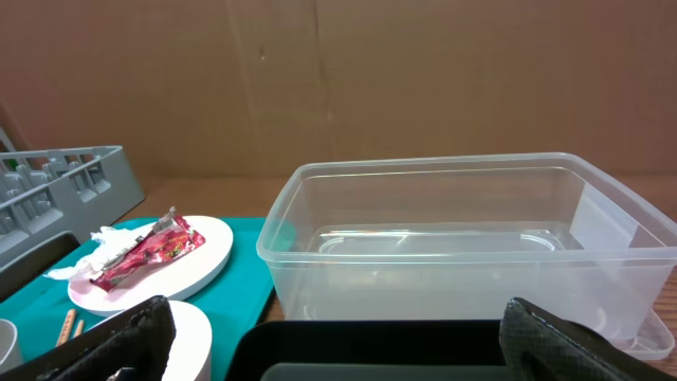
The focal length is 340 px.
Tell me which of the spot at (x=107, y=31) and the spot at (x=387, y=33) is more distant from the lens.
spot at (x=107, y=31)

i need the depth for the spot at (x=244, y=112)
Give it in mm. Digits only.
631

At what distance from the camera does the spot at (x=410, y=73) appear in mm? Digits only.
543

Can you tell how far the spot at (x=529, y=85) is from the camera in mm? Digits only.
516

distance camera the spot at (x=469, y=145)
Give it in mm. Digits only.
577

distance camera the spot at (x=439, y=33)
Give it in mm. Digits only.
509

